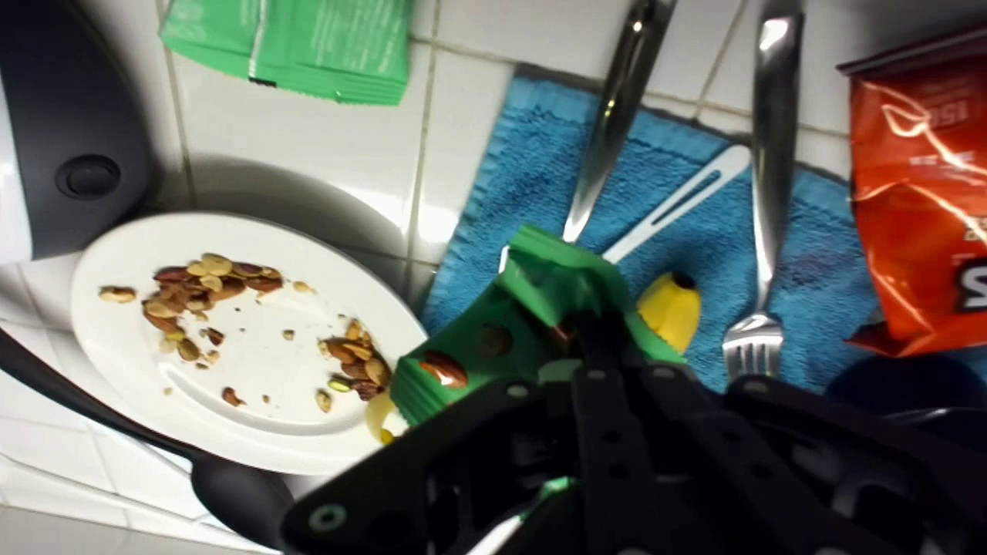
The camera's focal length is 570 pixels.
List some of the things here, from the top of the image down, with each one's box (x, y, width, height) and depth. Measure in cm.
black kitchen appliance: [0, 0, 152, 264]; 23.7 cm
silver fork: [722, 10, 81, 371]; 29.5 cm
red snack bag: [840, 29, 147, 327]; 19.8 cm
blue towel: [423, 77, 455, 315]; 27.2 cm
white plastic stirrer: [602, 145, 148, 119]; 23.6 cm
white plate: [72, 213, 354, 261]; 37.3 cm
yellow toy banana: [637, 272, 64, 82]; 25.9 cm
black spoon: [0, 330, 293, 220]; 42.1 cm

